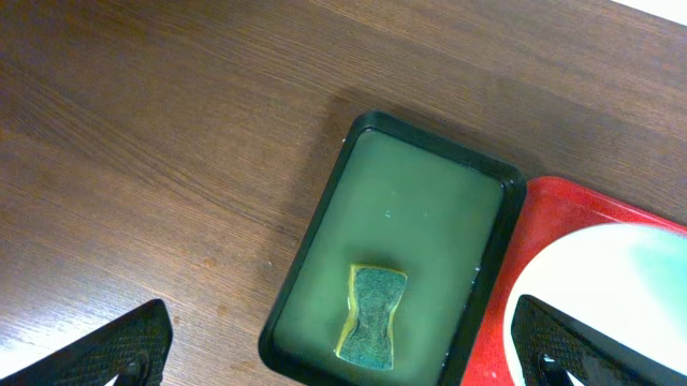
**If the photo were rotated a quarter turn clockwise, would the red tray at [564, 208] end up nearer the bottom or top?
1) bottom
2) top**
1

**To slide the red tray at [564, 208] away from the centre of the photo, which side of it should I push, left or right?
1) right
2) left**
2

